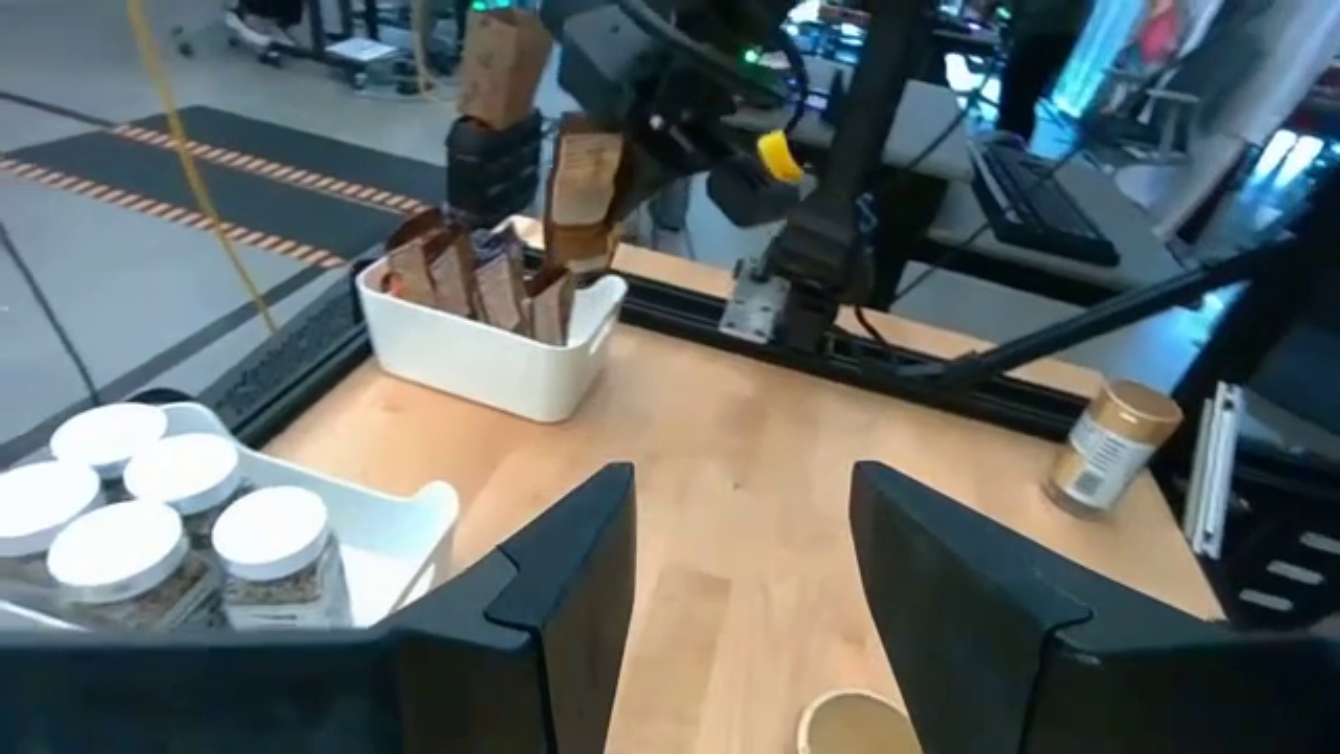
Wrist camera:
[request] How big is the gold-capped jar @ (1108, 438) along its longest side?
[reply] about 11.6 centimetres
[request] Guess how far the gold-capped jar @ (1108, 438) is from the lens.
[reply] about 53.7 centimetres
